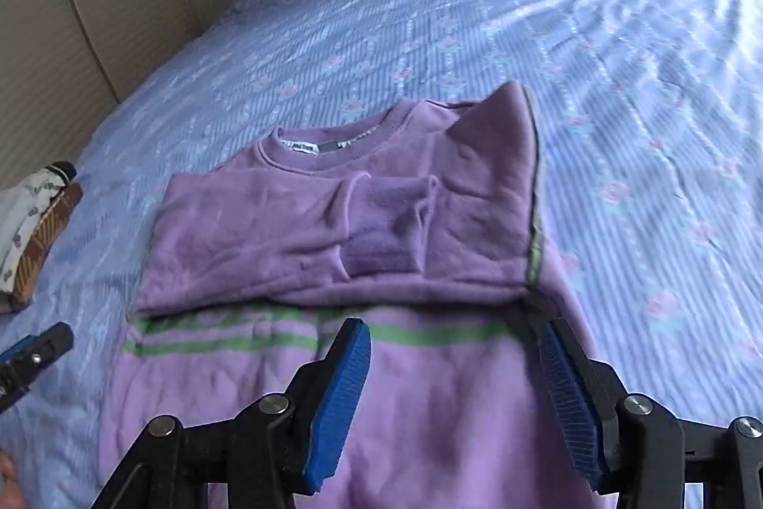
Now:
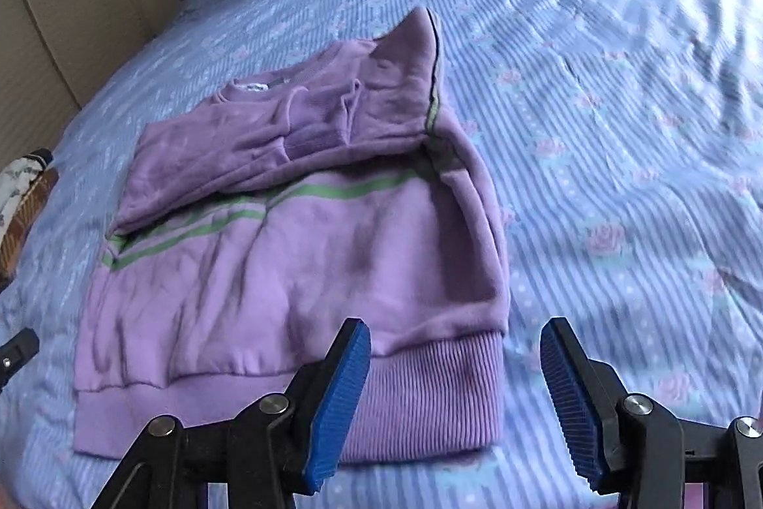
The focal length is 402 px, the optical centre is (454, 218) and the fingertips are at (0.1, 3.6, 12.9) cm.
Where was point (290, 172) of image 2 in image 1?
[349, 296]
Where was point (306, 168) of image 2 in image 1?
[370, 297]
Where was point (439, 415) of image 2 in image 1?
out of view
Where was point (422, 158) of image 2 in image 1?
[516, 308]
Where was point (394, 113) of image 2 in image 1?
[482, 239]
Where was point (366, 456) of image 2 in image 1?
out of view
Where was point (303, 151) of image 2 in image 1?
[365, 268]
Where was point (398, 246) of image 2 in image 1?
[488, 441]
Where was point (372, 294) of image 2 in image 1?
[458, 500]
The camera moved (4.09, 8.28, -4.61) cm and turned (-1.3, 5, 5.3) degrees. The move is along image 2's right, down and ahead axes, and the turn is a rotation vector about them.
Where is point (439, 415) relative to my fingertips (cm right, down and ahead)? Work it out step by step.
In image 1: out of view, so can't triangulate
Depth by eye: about 14.7 cm
Right of the camera: about -0.6 cm
Down from the camera: about 7.9 cm
From the fingertips = (right, down, depth) - fingertips = (-0.6, 7.9, 14.7) - (0.1, 3.6, 12.9) = (-0.7, 4.3, 1.8) cm
Between the fingers? no
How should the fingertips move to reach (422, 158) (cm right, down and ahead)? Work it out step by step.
In image 1: (516, 308)
Lens distortion: small
With the camera's turn undone = (516, 308) rotated by (1.3, -5, -5.3) degrees = (488, 293)
Disparity in y = 293 - 158 = 135 px
Pixels from centre = 293 - 218 = 75 px
Depth = (focal length * move down - pixels from centre * move ahead) / disparity = (402 * 8.28 - 75 * (-4.61)) / 135 = (3328.56 - (-345.75)) / 135 = 3674.31 / 135 = 27.2 cm
Right of the camera = (x - centre x) * depth / focal length = (422 - 454) * 27.2 / 402 = -2.2 cm
Down from the camera = (y - centre y) * depth / focal length = (158 - 218) * 27.2 / 402 = -4.1 cm
From the fingertips = (right, down, depth) - fingertips = (-2.2, -4.1, 27.2) - (0.1, 3.6, 12.9) = (-2.3, -7.7, 14.3) cm
Between the fingers? no
